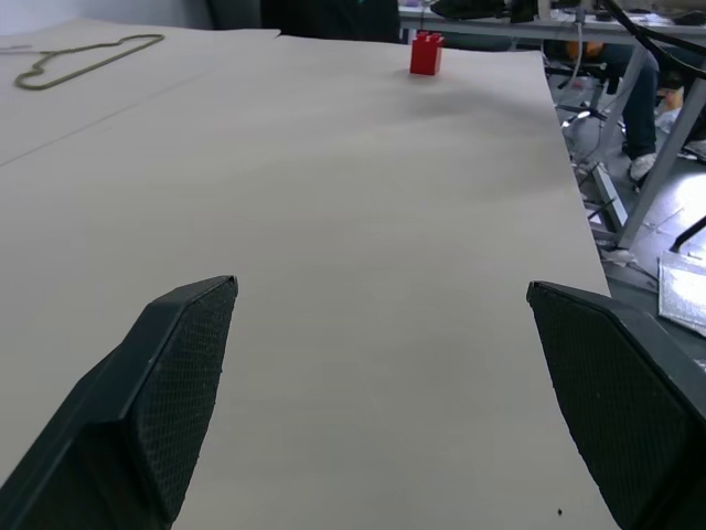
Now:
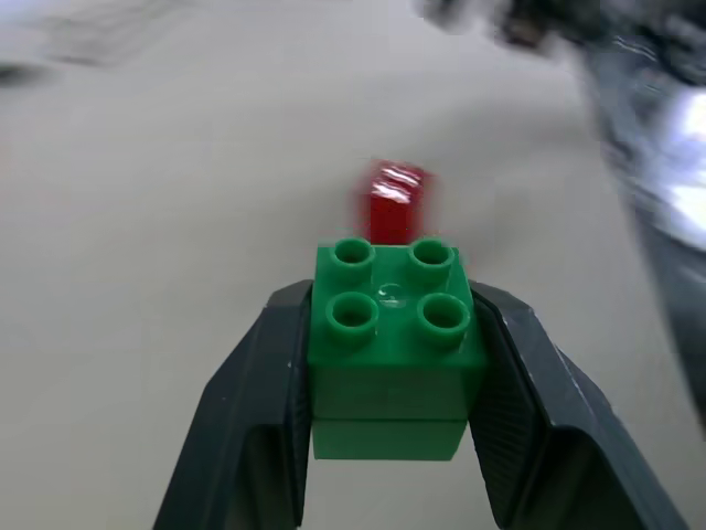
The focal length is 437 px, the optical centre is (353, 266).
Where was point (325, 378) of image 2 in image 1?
on the gripper
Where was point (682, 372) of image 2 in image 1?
hidden
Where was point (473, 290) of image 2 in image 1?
on the gripper
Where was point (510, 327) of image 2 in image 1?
on the gripper
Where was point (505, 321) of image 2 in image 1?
on the gripper
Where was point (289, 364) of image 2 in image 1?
on the gripper
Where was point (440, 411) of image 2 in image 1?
on the gripper
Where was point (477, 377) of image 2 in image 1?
on the gripper
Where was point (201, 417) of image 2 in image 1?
on the gripper
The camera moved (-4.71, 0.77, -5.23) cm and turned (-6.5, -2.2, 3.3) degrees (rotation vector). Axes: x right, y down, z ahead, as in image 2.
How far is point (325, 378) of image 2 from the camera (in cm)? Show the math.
In image 1: it moves with the camera, so can't triangulate
Depth ≈ 7.3 cm
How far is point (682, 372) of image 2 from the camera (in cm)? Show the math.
In image 1: hidden, so can't triangulate
Depth ≈ 18.6 cm
